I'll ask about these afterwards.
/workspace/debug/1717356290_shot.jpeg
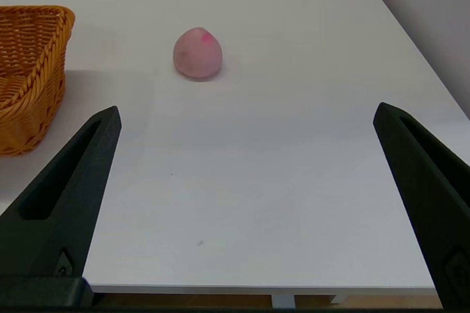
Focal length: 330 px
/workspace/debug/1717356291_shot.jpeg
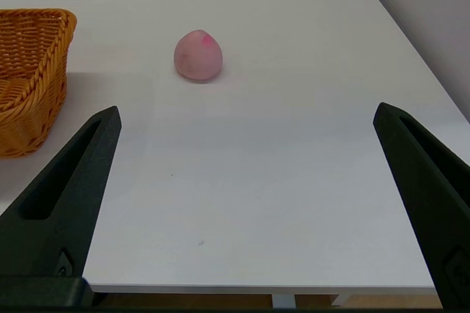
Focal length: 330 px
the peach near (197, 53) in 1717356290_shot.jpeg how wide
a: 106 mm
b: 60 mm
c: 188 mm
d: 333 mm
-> b
